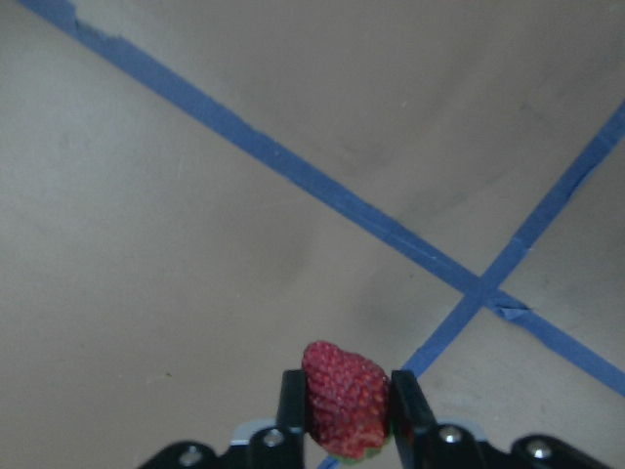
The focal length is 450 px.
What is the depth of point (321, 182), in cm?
17.9
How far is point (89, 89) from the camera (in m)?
0.164
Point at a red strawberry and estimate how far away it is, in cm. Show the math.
Location: (348, 386)
Endpoints: (308, 402), (386, 400)
Size in pixels = √((386 - 308)² + (402 - 400)²) = 78 px
True size ≈ 2.4 cm
Depth = focal length × true size / size in pixels = 450 × 2.4 / 78 = 13.8 cm
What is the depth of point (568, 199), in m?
0.185
